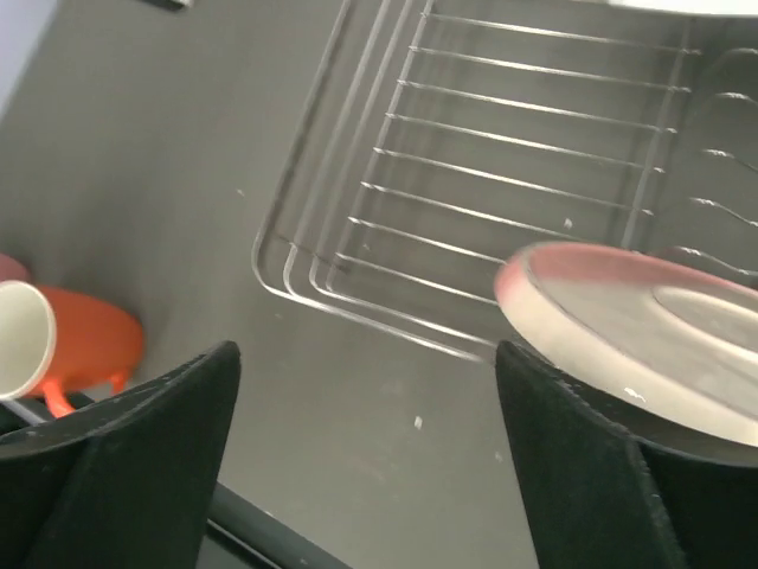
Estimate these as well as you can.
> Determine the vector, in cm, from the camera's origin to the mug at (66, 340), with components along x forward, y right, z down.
32.6, -22.1, 3.7
